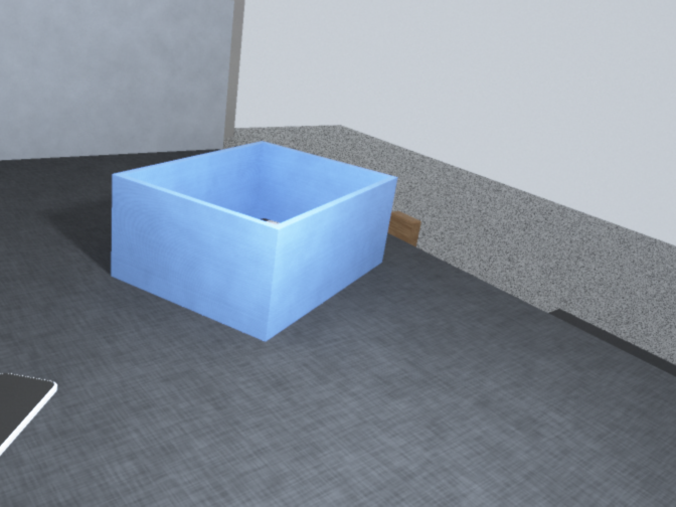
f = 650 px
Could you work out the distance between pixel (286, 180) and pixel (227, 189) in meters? Somewhere around 0.13 m.
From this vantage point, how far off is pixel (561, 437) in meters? Roughly 0.80 m.
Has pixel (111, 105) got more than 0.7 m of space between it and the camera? Yep
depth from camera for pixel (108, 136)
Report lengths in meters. Maybe 1.64 m.
